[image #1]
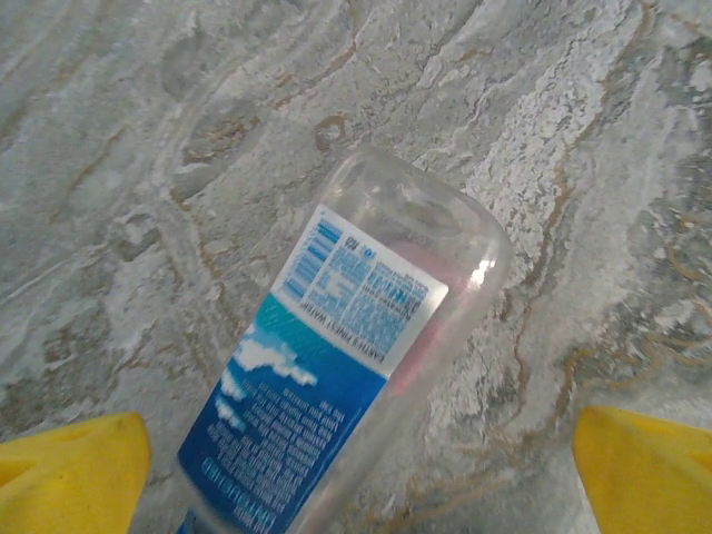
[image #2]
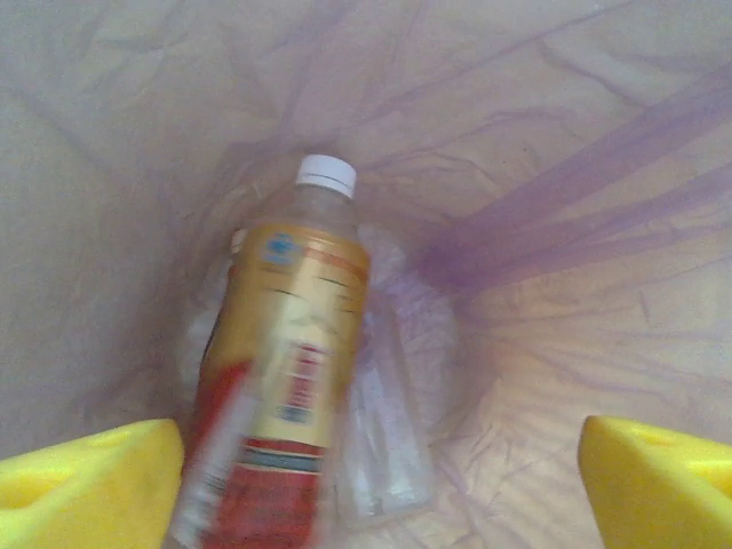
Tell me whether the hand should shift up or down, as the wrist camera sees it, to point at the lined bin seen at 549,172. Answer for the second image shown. Up from the camera's view.
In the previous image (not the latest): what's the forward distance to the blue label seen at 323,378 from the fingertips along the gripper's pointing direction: 22 mm ahead.
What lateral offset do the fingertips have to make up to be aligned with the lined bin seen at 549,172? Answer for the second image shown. My estimate is 70 mm right.
